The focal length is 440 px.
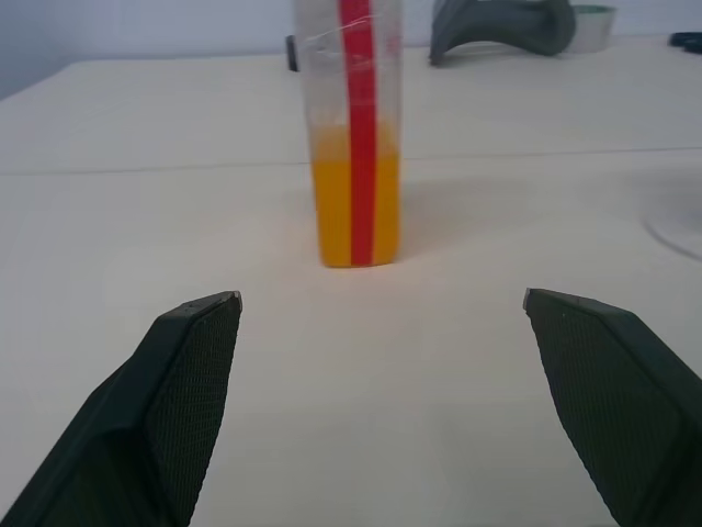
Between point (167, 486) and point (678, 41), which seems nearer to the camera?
point (167, 486)

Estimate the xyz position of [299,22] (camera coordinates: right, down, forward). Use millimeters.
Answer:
(-20, -90, 159)

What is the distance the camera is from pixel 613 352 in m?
0.072

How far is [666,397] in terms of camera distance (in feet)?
0.198

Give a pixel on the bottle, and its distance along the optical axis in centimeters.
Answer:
(354,132), 18.3 centimeters

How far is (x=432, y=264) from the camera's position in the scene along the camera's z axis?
23.0cm

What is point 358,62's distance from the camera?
167 mm

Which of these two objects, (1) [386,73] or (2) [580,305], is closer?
(2) [580,305]

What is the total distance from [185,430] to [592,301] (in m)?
0.080

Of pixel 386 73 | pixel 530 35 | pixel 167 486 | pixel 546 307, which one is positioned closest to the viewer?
pixel 167 486

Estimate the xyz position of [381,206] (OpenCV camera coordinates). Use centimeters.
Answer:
(1.3, -2.8, 20.5)

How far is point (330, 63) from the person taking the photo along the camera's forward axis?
167 mm

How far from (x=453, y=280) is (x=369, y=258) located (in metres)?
0.044

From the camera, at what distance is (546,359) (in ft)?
0.313

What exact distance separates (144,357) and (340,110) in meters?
0.138

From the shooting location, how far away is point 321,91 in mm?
173

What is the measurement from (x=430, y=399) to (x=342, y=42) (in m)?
0.138

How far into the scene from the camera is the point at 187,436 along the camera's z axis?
0.069 m
